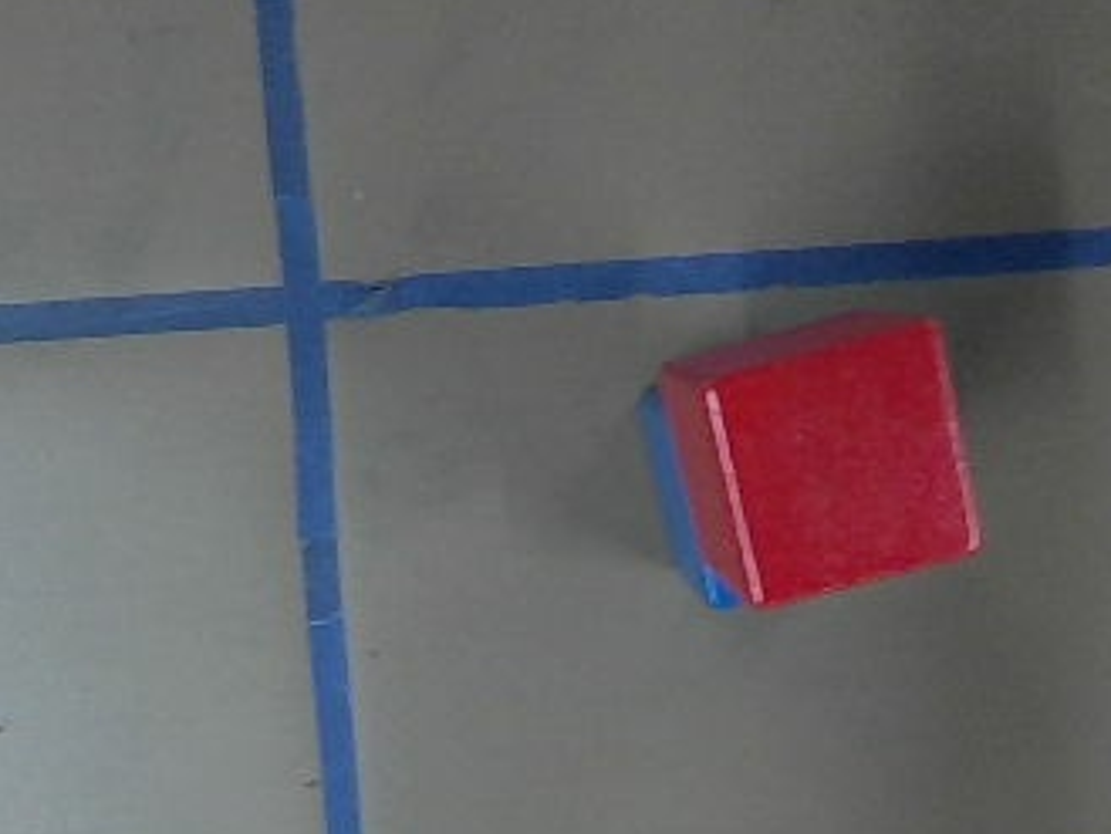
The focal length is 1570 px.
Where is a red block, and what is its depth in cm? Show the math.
Location: (818, 437)
Edge pixels: (686, 493), (957, 422)
Size in pixels = √((957 - 686)² + (493 - 422)²) = 280 px
Real size ≈ 6.0 cm
Distance = focal length × real size / size in pixels = 1570 × 6.0 / 280 = 33.6 cm
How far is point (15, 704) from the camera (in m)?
0.432
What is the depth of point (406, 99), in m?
0.396
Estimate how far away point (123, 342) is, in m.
0.410
